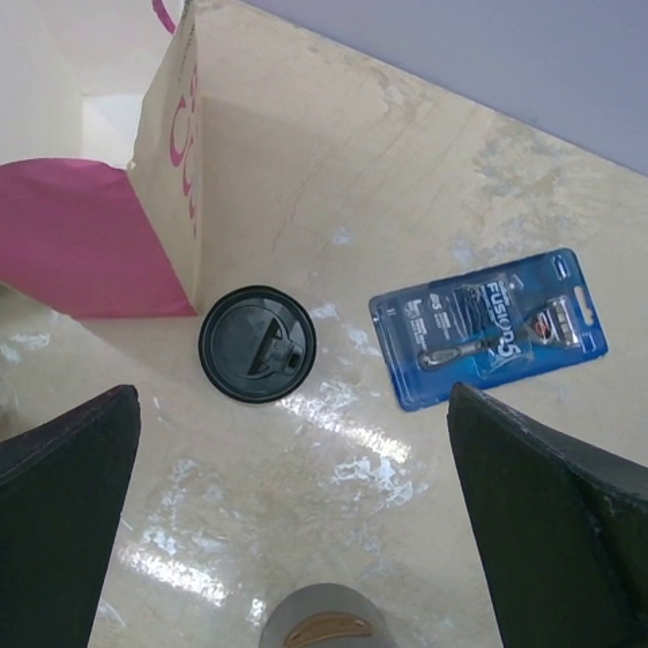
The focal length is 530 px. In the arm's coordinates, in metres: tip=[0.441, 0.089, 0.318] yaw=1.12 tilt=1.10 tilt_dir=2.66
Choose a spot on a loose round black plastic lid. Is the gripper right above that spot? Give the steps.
Loose round black plastic lid: at (257, 344)
Spot straight below the gripper: (273, 433)
Error right in the picture ≈ -0.015 m
Error up in the picture ≈ 0.070 m
Picture right, in the arm's axes = (cos(yaw), sin(yaw)) = (cos(1.12), sin(1.12)) = (0.436, 0.900)
Picture up, in the arm's axes = (-sin(yaw), cos(yaw)) = (-0.900, 0.436)
Move = error right × picture right + error up × picture up = -0.015 × (0.436, 0.900) + 0.070 × (-0.900, 0.436) = (-0.070, 0.017) m
Goal = tip + move = (0.441, 0.089) + (-0.070, 0.017) = (0.371, 0.106) m
Distance to move = √((-0.070)² + 0.017²) = 0.072 m
Lined up (within 0.02 m)? 0.072 ≥ 0.02, so no
